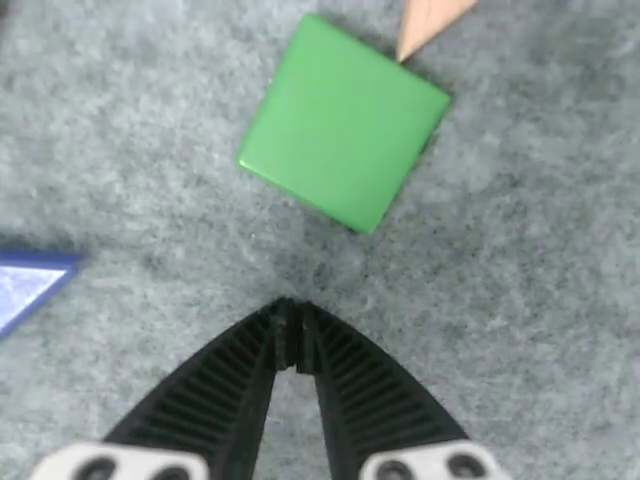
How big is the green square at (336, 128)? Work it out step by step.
True size ≈ 3.4 cm
Opposite edges: (297, 198), (379, 54)
Size in pixels = √((379 − 297)² + (198 − 54)²) = 166 px
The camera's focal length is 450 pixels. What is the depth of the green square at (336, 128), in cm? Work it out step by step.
Distance = focal length × true size / size in pixels = 450 × 3.4 / 166 = 9.2 cm
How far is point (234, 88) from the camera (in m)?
0.102
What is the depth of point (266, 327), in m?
0.110
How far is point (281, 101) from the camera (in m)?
0.094
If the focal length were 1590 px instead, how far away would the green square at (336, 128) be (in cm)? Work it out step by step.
Distance = focal length × true size / size in pixels = 1590 × 3.4 / 166 = 32.6 cm
